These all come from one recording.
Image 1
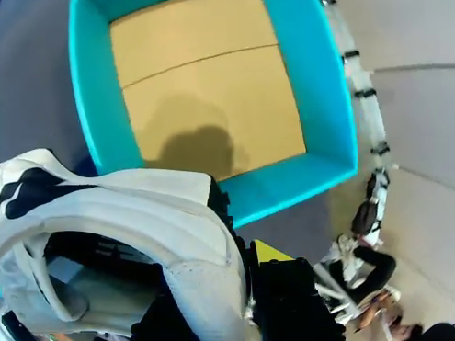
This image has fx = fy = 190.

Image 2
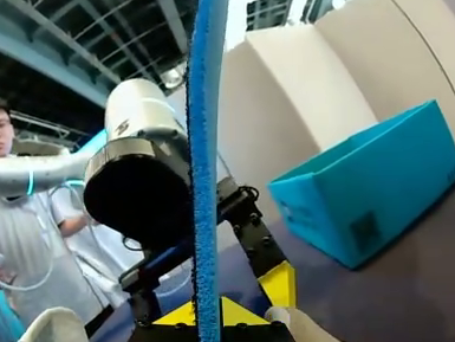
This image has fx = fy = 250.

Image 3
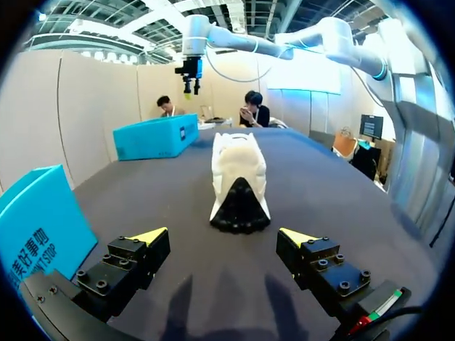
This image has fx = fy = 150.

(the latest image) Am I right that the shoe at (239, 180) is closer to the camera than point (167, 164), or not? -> Yes.
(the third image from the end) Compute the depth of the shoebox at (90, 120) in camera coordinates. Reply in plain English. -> About 6.4 inches from the camera.
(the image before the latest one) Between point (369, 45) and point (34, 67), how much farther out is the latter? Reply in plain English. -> 80.3 inches, approximately.
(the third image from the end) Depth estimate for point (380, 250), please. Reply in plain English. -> 54.4 inches or so.
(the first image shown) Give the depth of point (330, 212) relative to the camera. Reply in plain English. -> About 16.1 inches.
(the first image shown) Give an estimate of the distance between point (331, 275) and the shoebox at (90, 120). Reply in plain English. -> It comes to 65.0 inches.
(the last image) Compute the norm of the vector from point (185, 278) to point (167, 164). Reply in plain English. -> 15.6 inches or so.
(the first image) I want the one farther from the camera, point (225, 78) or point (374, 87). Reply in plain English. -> Looks like point (374, 87).
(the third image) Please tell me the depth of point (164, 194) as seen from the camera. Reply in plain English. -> Close to 12.4 inches.
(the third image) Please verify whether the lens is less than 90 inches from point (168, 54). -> No.
